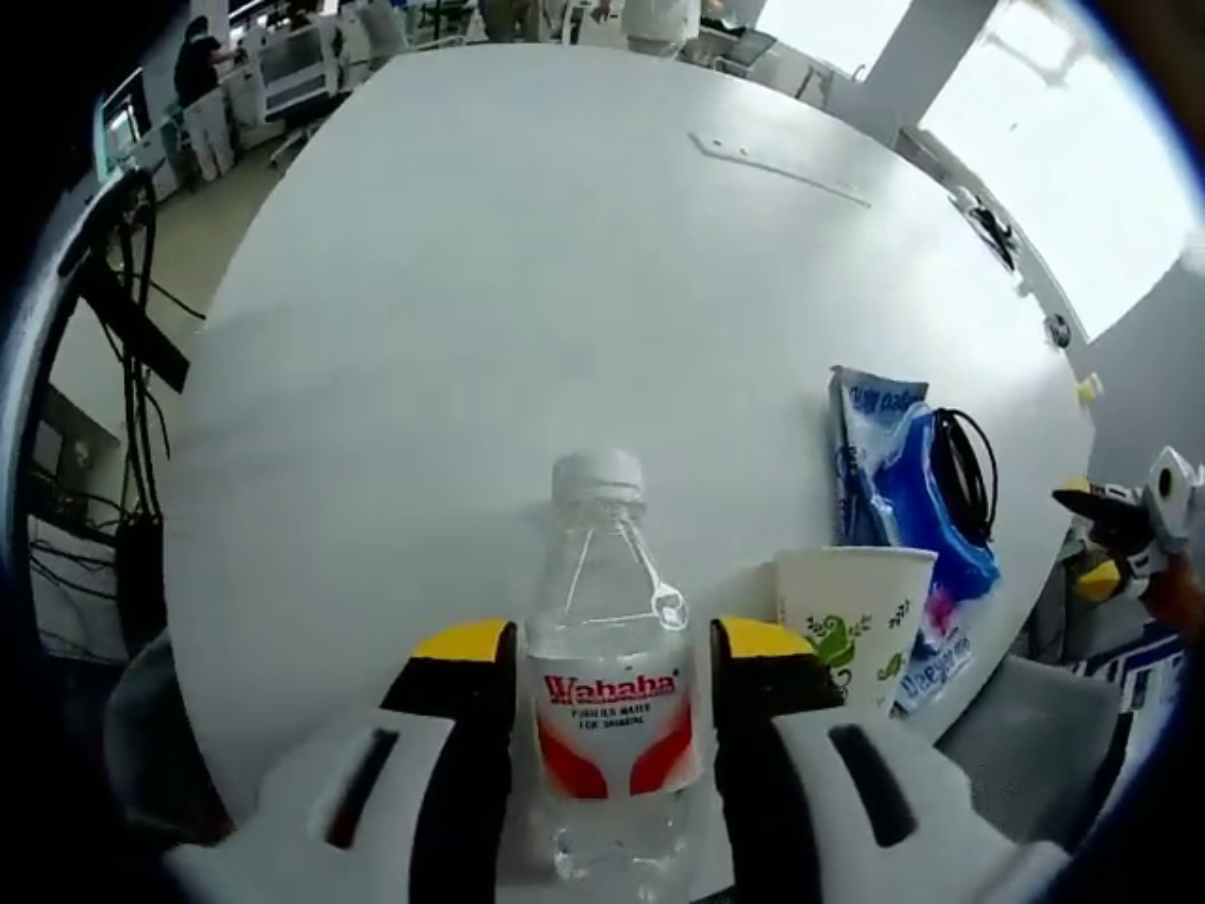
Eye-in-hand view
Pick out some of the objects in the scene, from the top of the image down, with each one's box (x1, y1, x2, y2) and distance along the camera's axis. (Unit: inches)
- white plastic strip: [689, 132, 872, 209]; 13.5 in
- blue plastic package: [830, 367, 998, 710]; 8.2 in
- white paper cup: [776, 548, 936, 714]; 4.5 in

